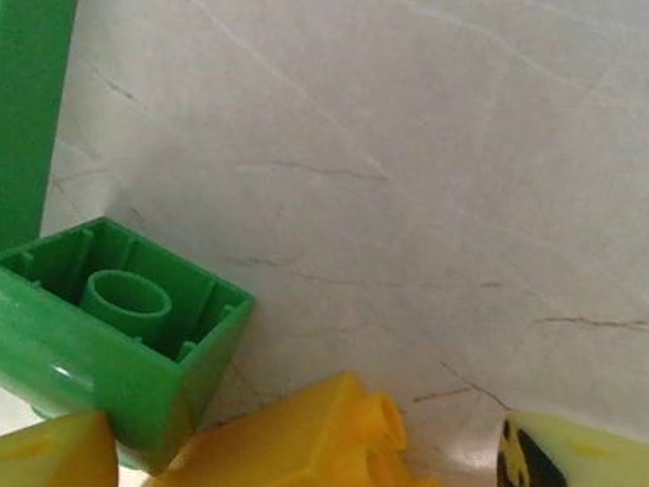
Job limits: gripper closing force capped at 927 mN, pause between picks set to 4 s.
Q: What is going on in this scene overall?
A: A gripper's camera looks at a pale surface with thin, marble-like veins. A green toy brick with its hollow side showing rests beside a yellow brick, and a flat green shape runs along the upper left edge. The tips of the gripper show at the bottom corners.
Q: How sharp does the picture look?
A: Slightly soft and grainy.
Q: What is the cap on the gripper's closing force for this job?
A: The gripper's closing force is capped at 927 mN.
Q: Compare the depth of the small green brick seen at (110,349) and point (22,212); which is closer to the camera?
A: small green brick seen at (110,349)
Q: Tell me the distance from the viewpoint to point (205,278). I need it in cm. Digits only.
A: 10.8
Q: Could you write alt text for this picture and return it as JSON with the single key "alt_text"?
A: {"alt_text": "Green and yellow toy bricks on a pale, marble-patterned surface, with yellow gripper tips at the bottom edge."}
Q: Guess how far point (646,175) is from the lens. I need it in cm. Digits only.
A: 9.7
